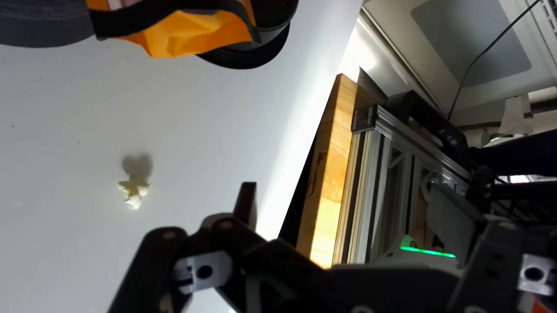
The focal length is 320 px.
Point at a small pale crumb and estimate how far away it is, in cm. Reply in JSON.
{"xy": [134, 187], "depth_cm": 25.9}
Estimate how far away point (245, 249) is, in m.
0.096
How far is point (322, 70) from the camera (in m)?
0.431
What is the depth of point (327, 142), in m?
0.421
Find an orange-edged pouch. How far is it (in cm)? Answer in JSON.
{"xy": [179, 27], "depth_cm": 23.8}
